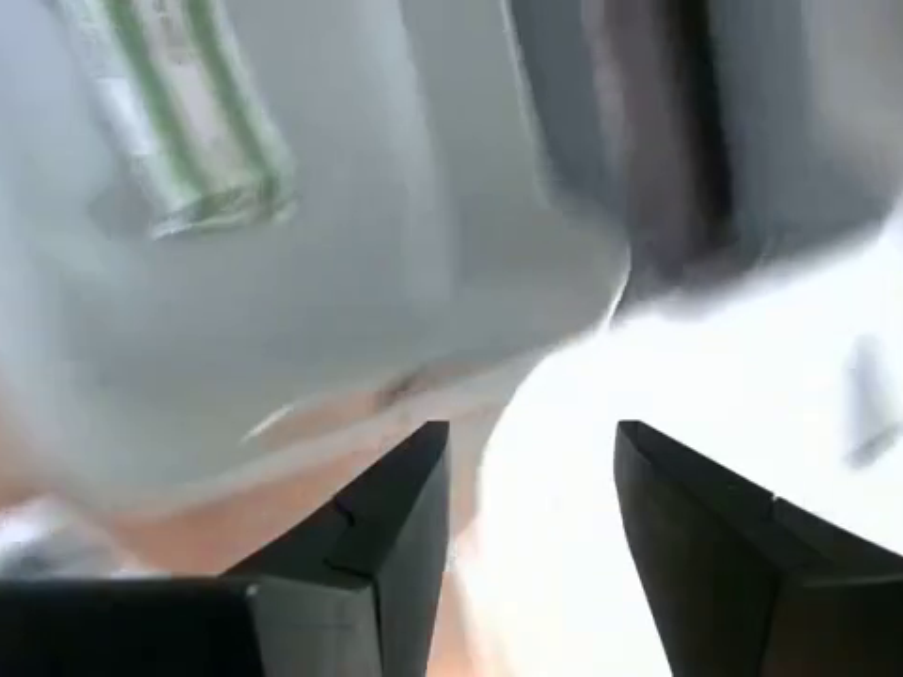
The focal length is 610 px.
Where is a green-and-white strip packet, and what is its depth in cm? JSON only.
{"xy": [205, 149], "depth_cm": 18.1}
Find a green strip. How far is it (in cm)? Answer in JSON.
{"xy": [147, 72], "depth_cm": 17.2}
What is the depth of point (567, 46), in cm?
22.2
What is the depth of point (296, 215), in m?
0.194
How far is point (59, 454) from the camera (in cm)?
16.7
